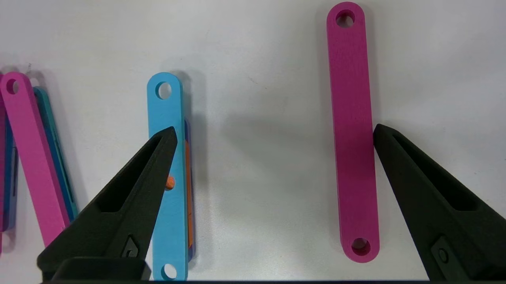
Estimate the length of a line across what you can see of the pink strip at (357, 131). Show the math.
True size: about 1.8 cm
Edge pixels: (334, 133), (373, 131)
Size in pixels = sqrt((373 - 334)^2 + (133 - 131)^2) = 39 px
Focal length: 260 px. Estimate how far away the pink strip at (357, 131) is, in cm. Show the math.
Depth = focal length * true size / size in pixels = 260 * 1.8 / 39 = 12.0 cm
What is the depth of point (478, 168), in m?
0.120
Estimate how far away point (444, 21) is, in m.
0.121
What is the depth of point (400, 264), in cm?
12.8
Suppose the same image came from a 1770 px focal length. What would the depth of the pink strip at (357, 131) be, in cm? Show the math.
Depth = focal length * true size / size in pixels = 1770 * 1.8 / 39 = 81.7 cm
